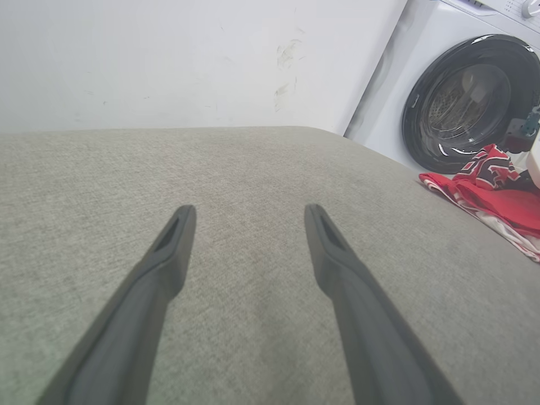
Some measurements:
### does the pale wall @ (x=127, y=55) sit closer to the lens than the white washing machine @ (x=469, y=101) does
Yes.

